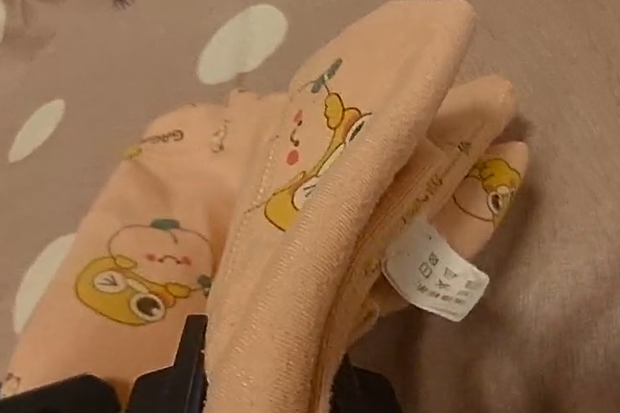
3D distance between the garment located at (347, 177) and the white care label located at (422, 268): 3cm
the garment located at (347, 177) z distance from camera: 9cm
